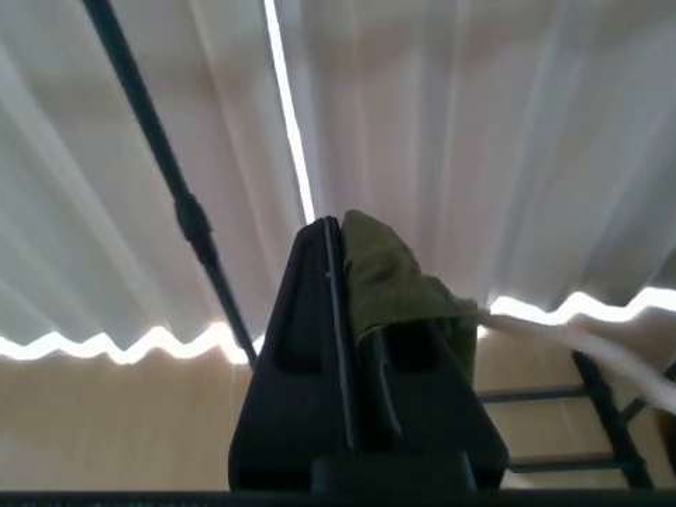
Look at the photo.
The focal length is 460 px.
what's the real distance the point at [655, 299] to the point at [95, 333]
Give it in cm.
151.9 cm

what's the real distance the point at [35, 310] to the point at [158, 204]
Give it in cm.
57.9 cm

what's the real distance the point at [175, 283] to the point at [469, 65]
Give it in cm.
78.7 cm

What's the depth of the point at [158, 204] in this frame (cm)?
89.3 cm

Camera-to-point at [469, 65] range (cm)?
73.0 cm

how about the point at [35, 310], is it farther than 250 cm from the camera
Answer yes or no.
No

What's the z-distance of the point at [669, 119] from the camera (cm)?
82.8 cm

